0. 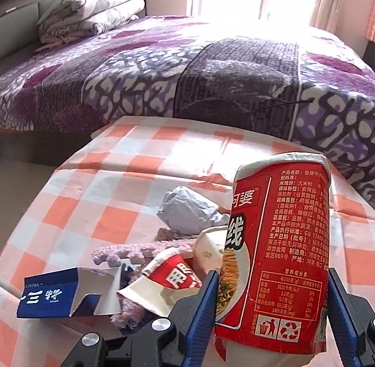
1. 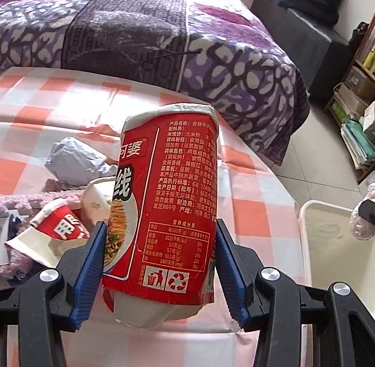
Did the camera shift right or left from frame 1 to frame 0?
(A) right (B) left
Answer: (B)
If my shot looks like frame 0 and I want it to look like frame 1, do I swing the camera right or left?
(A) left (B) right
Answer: (B)
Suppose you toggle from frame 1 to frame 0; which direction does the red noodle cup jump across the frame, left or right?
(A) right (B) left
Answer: (A)
